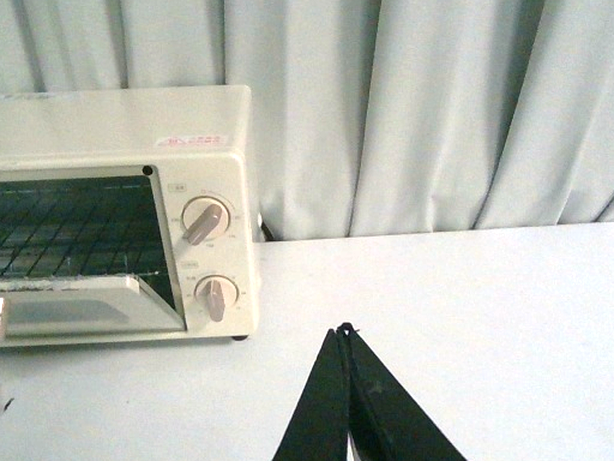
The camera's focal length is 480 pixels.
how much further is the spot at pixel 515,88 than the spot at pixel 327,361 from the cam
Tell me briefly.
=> Roughly 45.5 centimeters.
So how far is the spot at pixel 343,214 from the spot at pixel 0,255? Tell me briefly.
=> About 38.5 centimeters.
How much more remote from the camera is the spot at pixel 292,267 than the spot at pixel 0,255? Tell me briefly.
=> 11.7 centimeters, approximately.
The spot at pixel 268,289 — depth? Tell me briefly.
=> It's roughly 53.4 centimeters from the lens.
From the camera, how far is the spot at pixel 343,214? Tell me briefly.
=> Looks like 60.8 centimeters.
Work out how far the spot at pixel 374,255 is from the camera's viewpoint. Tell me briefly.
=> About 60.1 centimeters.
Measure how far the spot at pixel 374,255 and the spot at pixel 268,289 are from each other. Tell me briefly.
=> roughly 14.9 centimeters
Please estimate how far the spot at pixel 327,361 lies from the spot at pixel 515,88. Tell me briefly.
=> I'd say 54.0 centimeters.
